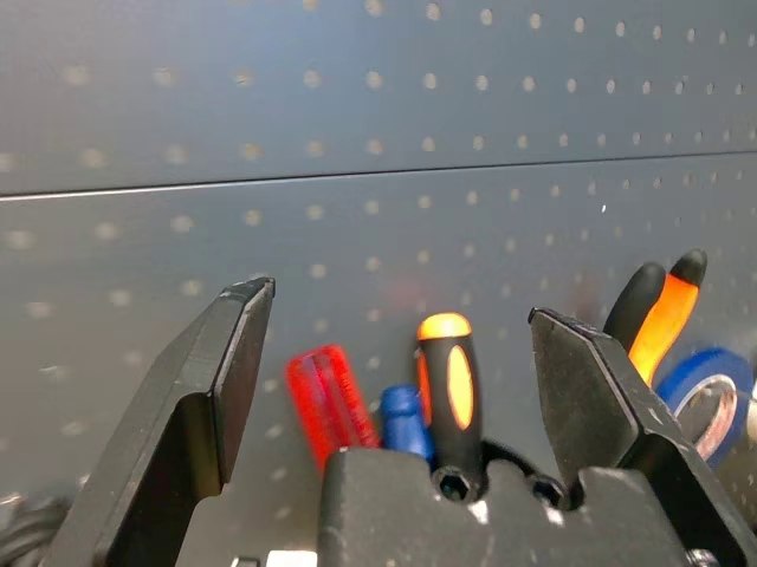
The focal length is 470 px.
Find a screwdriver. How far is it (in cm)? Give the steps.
Position in the image: (447, 371)
Endpoints: (423, 411), (481, 404)
Size in pixels = sqrt((481 - 423)**2 + (411 - 404)**2) = 58 px
Actual size ~ 2.4 cm
Depth = focal length * actual size / size in pixels = 470 * 2.4 / 58 = 19.4 cm
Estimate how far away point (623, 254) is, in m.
0.256
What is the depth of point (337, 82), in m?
0.176
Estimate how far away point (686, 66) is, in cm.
23.2
